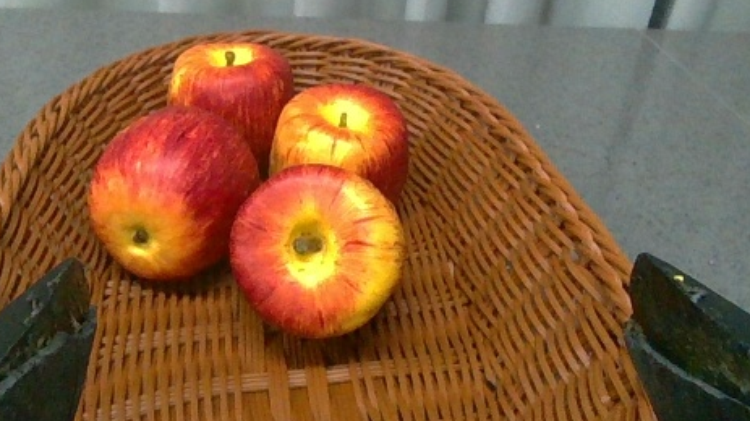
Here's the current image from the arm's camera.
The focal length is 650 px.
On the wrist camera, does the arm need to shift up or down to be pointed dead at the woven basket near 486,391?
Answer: down
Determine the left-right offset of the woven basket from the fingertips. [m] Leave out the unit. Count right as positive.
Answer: 0.067
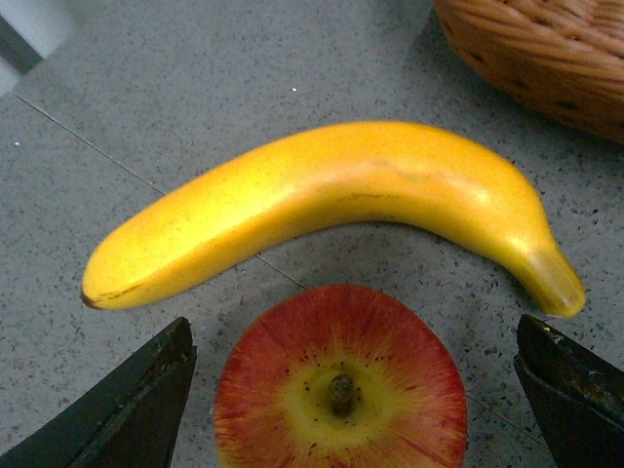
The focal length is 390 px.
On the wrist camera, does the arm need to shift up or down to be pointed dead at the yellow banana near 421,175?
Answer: up
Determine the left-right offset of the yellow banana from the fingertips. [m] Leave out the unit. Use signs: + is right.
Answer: 0.031
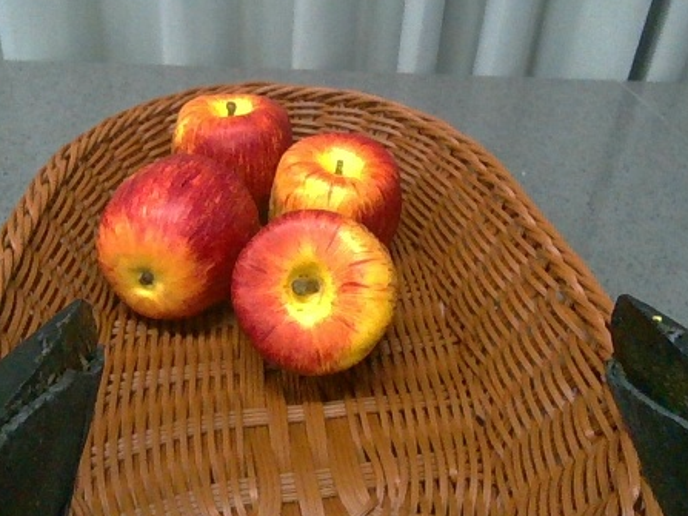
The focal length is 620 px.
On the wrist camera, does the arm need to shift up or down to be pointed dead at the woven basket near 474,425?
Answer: down
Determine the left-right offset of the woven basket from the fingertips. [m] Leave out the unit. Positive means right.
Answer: 0.067
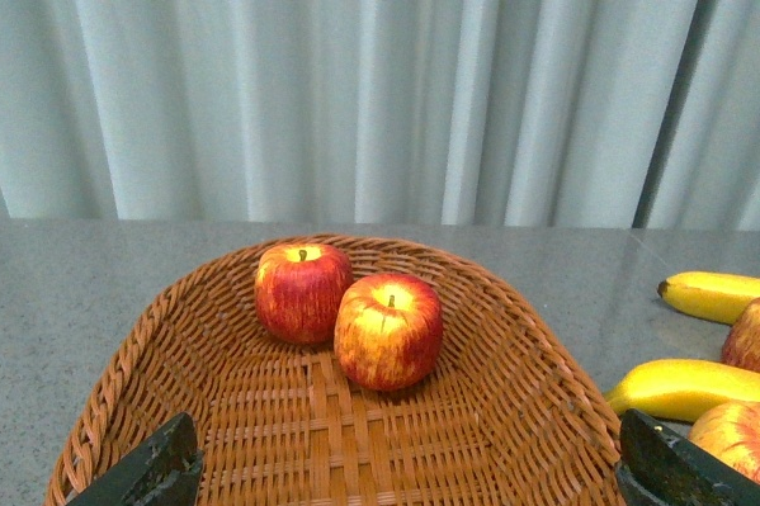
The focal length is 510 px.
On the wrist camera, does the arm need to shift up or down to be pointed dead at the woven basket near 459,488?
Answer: down
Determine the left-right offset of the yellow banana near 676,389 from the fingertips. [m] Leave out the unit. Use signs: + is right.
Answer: 0.192
